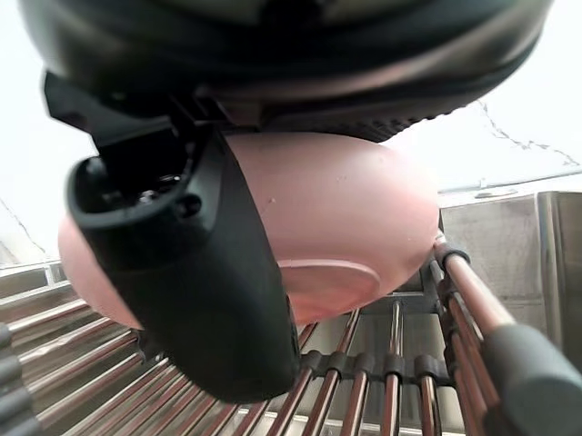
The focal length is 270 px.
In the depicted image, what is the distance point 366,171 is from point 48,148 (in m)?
0.826

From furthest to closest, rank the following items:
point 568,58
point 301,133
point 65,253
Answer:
point 568,58 > point 65,253 > point 301,133

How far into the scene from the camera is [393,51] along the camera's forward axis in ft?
0.140

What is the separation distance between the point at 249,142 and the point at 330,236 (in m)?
0.036

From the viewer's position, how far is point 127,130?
50mm

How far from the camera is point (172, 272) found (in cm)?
5.1

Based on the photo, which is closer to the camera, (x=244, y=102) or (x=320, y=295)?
(x=244, y=102)

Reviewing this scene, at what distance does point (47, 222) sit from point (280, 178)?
33.45 inches

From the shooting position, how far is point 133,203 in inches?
2.20

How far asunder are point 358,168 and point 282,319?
1.89 inches

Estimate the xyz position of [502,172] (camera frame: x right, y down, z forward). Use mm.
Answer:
(247, -62, 324)

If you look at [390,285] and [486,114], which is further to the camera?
[486,114]

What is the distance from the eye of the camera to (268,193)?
7.9cm

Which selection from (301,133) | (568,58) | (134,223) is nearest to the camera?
(134,223)

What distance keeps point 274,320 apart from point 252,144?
47 mm

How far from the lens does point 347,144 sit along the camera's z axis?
0.079 meters

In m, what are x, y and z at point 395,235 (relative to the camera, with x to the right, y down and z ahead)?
(0.033, 0.004, 0.091)

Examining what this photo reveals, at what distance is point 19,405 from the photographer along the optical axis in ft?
0.403

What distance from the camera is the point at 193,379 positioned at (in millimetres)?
73

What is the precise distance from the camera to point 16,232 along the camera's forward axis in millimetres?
725

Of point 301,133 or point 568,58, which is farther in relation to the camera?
point 568,58

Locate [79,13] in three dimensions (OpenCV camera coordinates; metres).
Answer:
(-0.031, -0.030, 0.038)

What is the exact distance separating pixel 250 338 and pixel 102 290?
0.236ft
